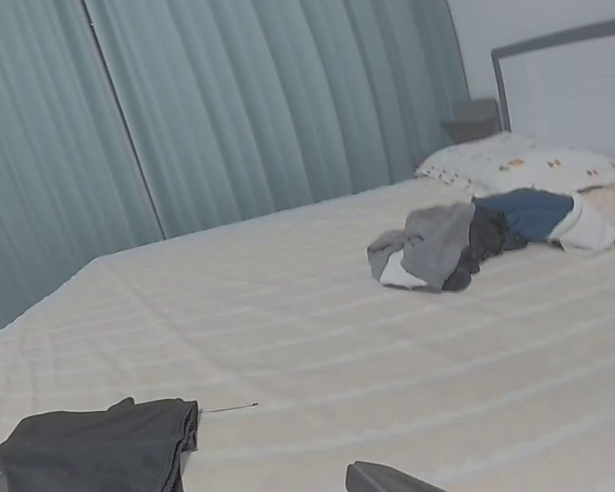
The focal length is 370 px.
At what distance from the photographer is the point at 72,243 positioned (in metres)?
1.783

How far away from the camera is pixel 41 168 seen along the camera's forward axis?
1644 mm

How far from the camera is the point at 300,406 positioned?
0.466 m

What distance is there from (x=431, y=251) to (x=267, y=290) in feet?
1.163

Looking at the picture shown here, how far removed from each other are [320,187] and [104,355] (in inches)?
56.55

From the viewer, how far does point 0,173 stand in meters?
1.599

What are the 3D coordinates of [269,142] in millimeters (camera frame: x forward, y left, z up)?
(1819, 165, 501)

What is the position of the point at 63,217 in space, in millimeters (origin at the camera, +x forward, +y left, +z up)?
(1735, 1300, 189)

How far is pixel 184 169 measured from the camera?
5.860 ft

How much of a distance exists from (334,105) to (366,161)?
12.24 inches

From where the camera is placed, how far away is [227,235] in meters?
1.423

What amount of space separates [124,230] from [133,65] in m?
0.856

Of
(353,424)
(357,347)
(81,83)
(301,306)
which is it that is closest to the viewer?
(353,424)

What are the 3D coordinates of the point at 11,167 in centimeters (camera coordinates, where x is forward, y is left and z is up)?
(160.8, 158.2, 49.4)

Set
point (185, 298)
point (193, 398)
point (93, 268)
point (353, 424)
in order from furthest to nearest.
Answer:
1. point (93, 268)
2. point (185, 298)
3. point (193, 398)
4. point (353, 424)

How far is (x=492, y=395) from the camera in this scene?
43.3cm

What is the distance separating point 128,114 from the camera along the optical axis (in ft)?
5.458

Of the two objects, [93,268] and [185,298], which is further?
[93,268]

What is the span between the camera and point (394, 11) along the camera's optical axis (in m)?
1.735

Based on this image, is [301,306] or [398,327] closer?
[398,327]

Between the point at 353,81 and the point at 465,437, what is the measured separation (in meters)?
1.723

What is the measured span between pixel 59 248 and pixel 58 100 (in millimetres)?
829

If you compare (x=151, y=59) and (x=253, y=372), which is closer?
(x=253, y=372)
